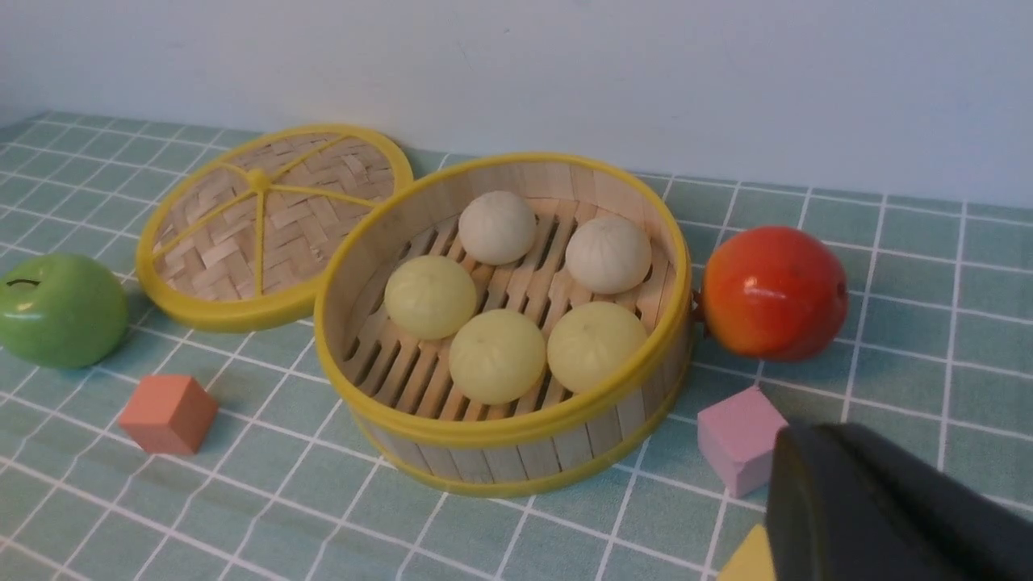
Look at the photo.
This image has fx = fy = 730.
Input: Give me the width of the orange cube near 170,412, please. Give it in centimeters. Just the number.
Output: 4.9
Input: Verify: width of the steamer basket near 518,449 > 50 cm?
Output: no
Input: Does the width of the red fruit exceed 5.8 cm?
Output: yes
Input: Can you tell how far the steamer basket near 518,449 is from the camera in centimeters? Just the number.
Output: 36.9
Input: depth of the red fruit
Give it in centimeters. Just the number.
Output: 38.2
